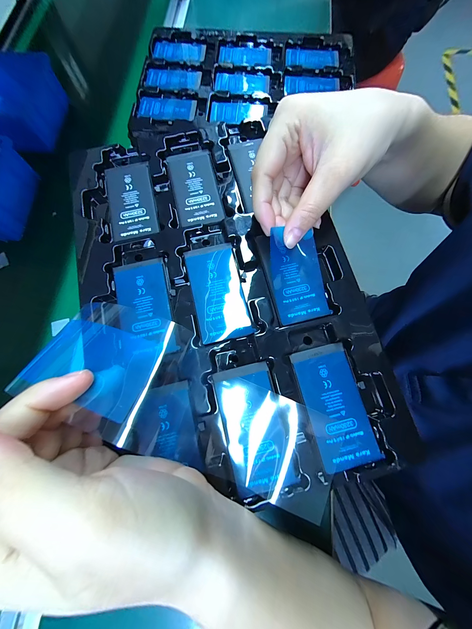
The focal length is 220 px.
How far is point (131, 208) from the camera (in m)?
0.209
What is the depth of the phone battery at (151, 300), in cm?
18.6
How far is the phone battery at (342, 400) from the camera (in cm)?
16.7
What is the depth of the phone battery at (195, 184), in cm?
21.4
